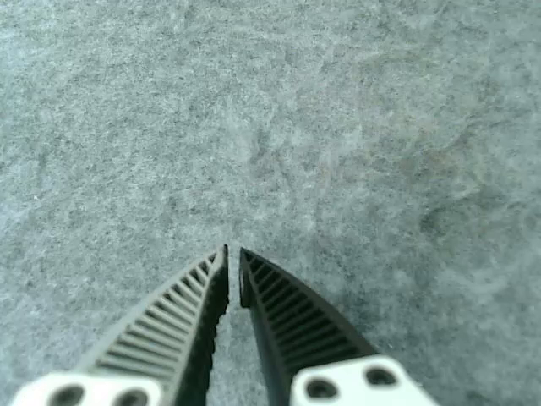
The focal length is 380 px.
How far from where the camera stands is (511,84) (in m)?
0.172

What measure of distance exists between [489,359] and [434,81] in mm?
120

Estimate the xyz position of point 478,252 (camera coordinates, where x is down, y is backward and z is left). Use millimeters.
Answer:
(18, -153, -83)

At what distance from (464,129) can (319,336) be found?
0.404 ft

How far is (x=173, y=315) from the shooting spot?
0.100 meters

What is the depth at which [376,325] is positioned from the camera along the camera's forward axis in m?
0.150

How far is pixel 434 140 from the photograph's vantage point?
0.553 ft

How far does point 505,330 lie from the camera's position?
14.4cm

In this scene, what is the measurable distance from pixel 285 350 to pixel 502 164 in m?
0.128

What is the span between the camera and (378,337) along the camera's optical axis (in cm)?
14.9

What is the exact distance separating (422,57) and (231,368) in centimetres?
16.5

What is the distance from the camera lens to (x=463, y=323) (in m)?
0.146

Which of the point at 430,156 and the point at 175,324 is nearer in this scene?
the point at 175,324

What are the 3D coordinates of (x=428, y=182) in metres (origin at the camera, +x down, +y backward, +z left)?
(-0.011, -0.165, -0.068)

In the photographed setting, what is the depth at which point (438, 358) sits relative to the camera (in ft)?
0.473

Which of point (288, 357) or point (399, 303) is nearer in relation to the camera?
point (288, 357)

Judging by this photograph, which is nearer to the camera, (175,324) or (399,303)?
(175,324)

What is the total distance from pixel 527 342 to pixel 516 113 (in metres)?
0.096

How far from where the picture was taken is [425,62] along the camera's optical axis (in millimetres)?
181

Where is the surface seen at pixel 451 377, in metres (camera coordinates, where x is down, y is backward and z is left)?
(0.063, -0.142, -0.067)
